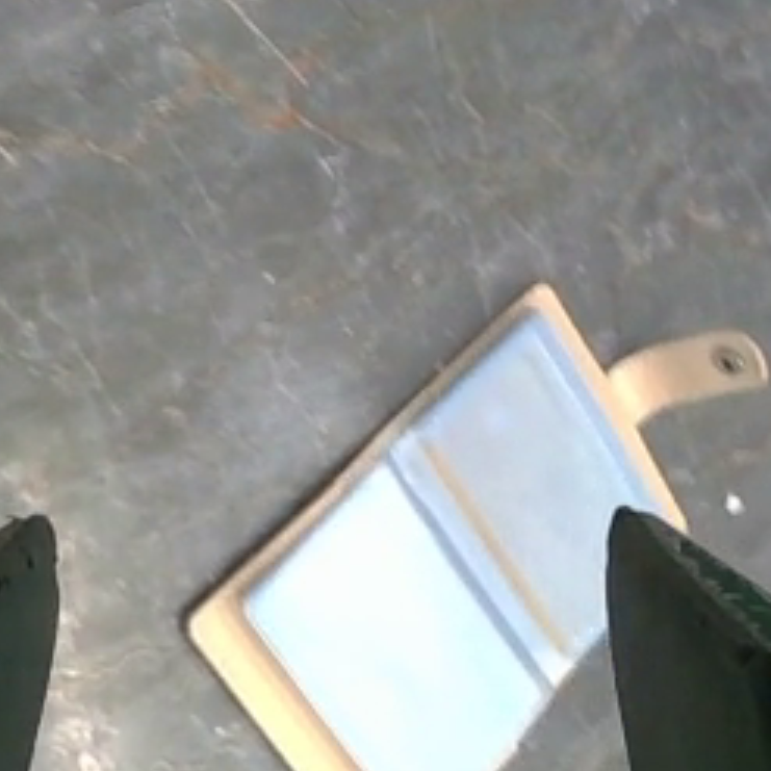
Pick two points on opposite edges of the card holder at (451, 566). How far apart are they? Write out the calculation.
Actual size ≈ 18.5 cm
Edges: (284, 760), (712, 331)
Size in the image = √((712 - 284)² + (760 - 331)²) = 606 px
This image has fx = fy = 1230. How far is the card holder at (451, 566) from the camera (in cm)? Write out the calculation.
Depth = focal length × actual size / size in the image = 1230 × 18.5 / 606 = 37.5 cm
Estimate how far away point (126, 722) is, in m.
0.314
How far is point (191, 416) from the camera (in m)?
0.327
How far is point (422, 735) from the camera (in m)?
0.354
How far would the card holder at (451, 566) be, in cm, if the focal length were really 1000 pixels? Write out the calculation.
Depth = focal length × actual size / size in the image = 1000 × 18.5 / 606 = 30.5 cm
